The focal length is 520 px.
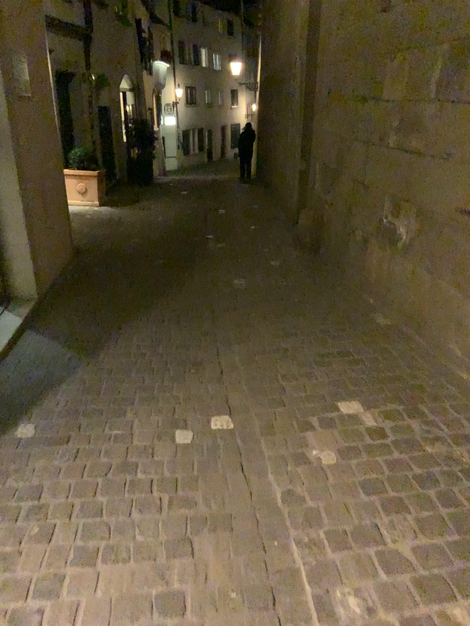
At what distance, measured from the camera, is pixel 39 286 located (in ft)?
12.8

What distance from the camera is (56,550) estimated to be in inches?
66.9

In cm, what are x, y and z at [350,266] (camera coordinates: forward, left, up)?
(435, -97, 33)

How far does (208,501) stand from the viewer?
1.95m

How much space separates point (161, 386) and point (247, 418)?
0.53 meters

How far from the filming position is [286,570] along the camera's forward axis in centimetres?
166

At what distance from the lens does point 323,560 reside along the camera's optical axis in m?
1.69

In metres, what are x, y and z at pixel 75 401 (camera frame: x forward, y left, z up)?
(2.58, 0.78, -0.47)

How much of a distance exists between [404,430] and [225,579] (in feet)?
3.61

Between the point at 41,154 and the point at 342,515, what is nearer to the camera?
the point at 342,515

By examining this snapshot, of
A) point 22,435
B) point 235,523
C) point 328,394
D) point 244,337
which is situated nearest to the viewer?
point 235,523

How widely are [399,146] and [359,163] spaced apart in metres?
0.67

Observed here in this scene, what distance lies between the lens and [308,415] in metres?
2.49

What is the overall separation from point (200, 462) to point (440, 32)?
2.60m

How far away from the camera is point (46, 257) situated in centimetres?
413

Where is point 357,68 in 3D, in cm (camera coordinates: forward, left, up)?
(407, -96, 186)

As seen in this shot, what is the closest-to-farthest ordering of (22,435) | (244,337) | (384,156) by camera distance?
(22,435), (244,337), (384,156)

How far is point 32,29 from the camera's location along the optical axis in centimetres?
402

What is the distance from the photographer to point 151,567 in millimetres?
1652

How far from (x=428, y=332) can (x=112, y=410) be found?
1.88m

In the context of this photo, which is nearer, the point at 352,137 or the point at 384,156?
the point at 384,156

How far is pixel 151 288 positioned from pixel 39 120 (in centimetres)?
157

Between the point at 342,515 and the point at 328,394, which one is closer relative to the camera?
the point at 342,515
